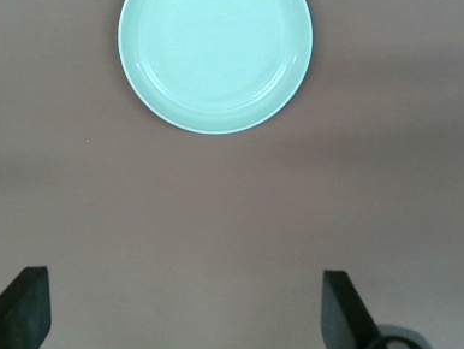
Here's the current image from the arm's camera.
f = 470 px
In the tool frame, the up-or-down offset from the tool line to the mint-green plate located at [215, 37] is ten centimetres up.
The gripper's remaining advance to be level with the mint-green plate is thirty-four centimetres.
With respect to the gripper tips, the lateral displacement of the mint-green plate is one centimetre to the right.
